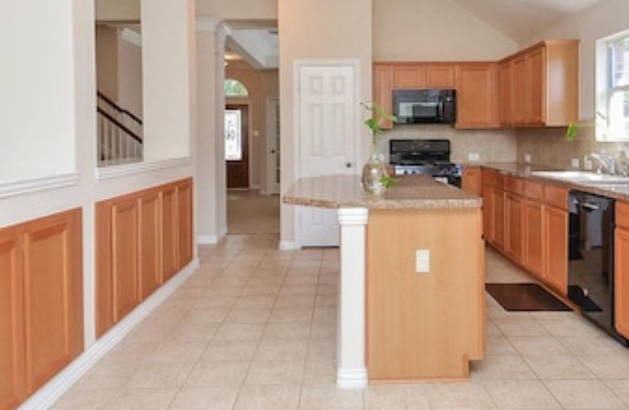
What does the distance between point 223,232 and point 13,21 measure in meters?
4.55

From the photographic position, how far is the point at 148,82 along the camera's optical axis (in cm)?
513

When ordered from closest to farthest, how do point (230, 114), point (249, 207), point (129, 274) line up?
1. point (129, 274)
2. point (249, 207)
3. point (230, 114)

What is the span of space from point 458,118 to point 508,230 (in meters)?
1.78

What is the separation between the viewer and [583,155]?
5.33 m

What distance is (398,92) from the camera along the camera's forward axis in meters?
6.69

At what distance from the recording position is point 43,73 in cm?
297

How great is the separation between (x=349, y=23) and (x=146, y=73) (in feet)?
7.52

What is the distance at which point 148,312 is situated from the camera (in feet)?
13.8

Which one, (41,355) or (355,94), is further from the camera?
(355,94)

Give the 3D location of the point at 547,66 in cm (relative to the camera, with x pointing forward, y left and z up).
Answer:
(530, -211, 126)

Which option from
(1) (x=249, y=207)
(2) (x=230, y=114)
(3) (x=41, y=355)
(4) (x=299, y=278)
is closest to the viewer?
(3) (x=41, y=355)

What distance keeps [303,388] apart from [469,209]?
1167mm

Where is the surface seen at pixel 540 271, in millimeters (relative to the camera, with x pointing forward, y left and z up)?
(4597, -1744, -505)

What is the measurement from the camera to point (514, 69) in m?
6.17

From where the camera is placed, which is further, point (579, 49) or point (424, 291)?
point (579, 49)

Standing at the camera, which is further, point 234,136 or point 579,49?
point 234,136

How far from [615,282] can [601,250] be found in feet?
0.65

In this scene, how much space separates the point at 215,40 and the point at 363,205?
4692mm

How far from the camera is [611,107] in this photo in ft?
15.9

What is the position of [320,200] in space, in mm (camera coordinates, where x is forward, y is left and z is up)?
(2908, -32, 26)

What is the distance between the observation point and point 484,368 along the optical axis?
3.10 m

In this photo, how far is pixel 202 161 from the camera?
6778 mm
